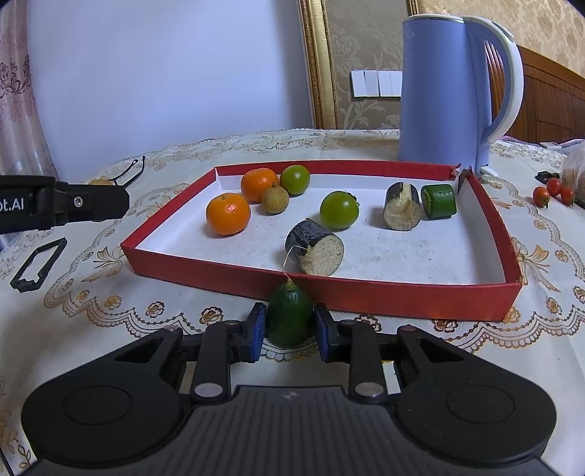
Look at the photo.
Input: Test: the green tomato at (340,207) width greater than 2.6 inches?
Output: Nope
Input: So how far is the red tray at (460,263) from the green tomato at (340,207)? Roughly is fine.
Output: 4 inches
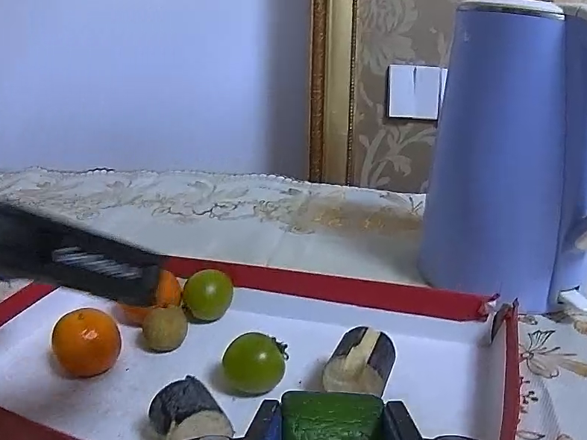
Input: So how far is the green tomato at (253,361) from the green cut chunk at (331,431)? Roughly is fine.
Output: 7 inches
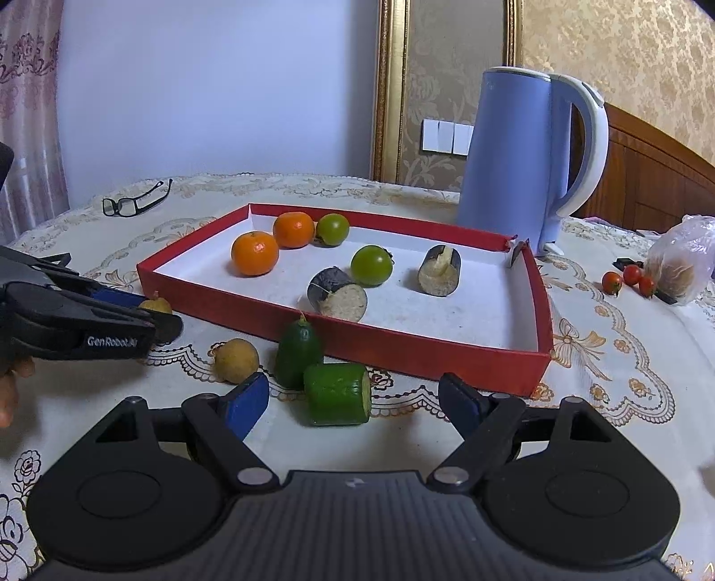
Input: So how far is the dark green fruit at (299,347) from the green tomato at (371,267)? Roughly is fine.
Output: 5 inches
